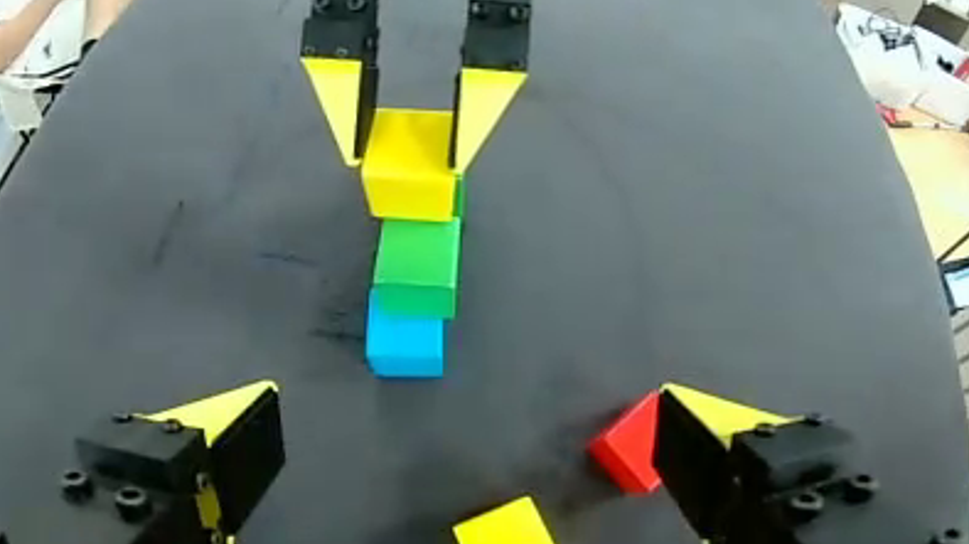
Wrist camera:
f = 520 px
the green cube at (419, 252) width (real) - 30 millimetres
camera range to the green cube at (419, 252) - 191 millimetres
